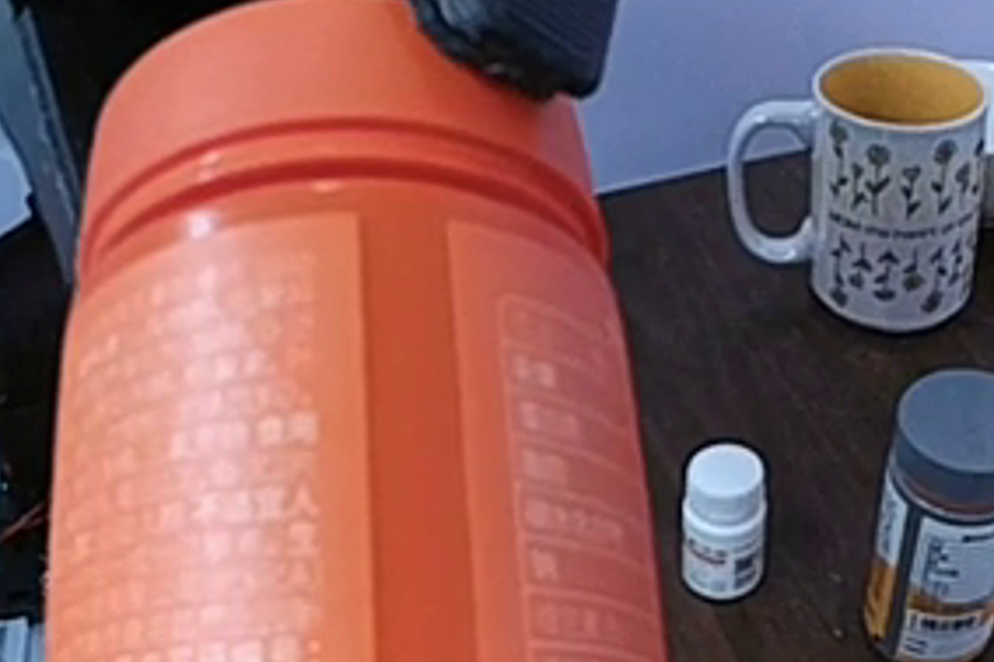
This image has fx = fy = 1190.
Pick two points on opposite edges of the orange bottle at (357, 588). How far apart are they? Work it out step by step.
Actual size ≈ 4.4 cm
Endpoints: (54, 588), (656, 588)
Size in the image = 656 - 54 = 602 px
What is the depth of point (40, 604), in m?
0.51
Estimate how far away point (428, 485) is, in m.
0.08
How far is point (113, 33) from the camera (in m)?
0.15
